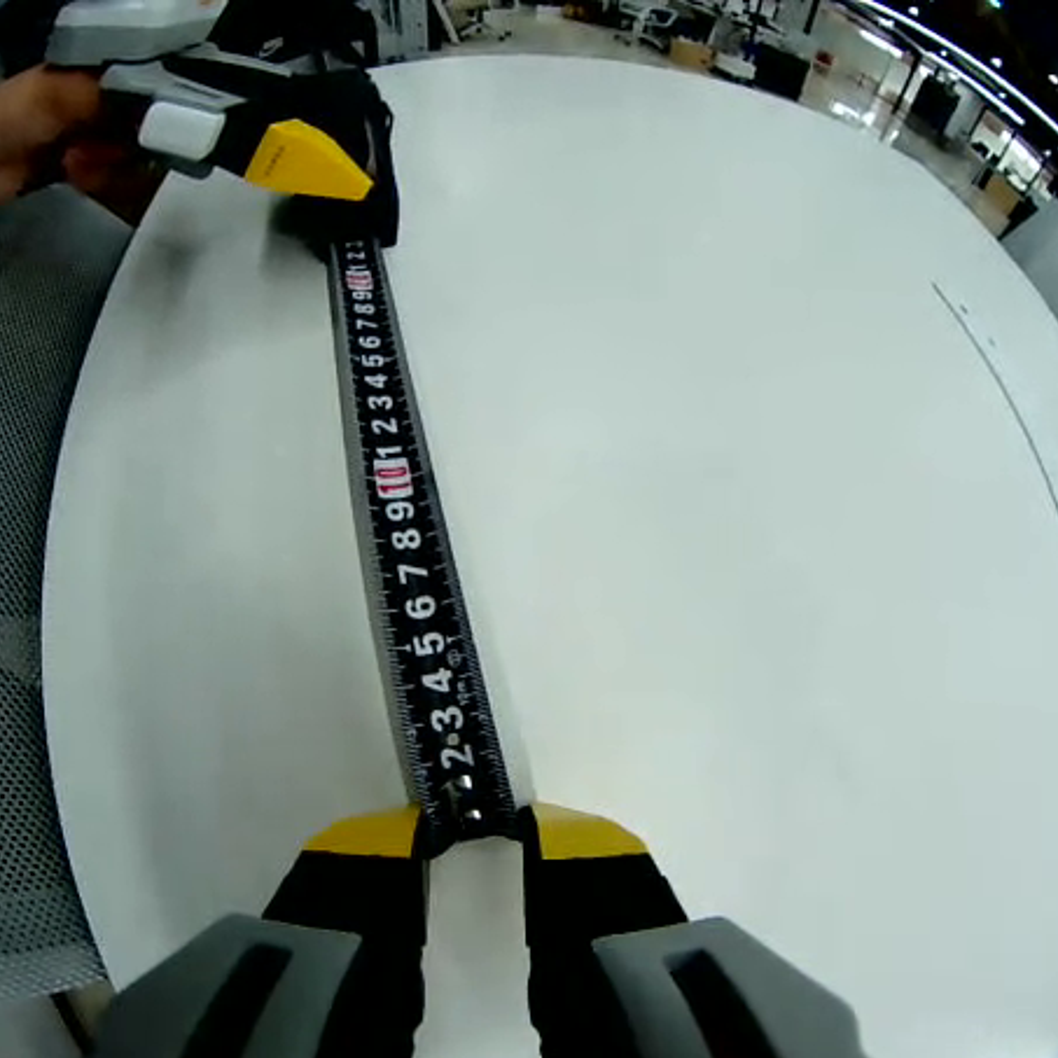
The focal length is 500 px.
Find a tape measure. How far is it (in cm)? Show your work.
Position in the image: (421, 620)
Opposite edges: (362, 554), (444, 535)
Apparent size = sqrt((444 - 362)^2 + (554 - 535)^2) = 84 px
Actual size ≈ 2.4 cm
Distance from the camera = focal length * actual size / apparent size = 500 * 2.4 / 84 = 14.3 cm
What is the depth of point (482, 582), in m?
0.15
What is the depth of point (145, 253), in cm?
21.2
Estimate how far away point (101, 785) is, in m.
0.13
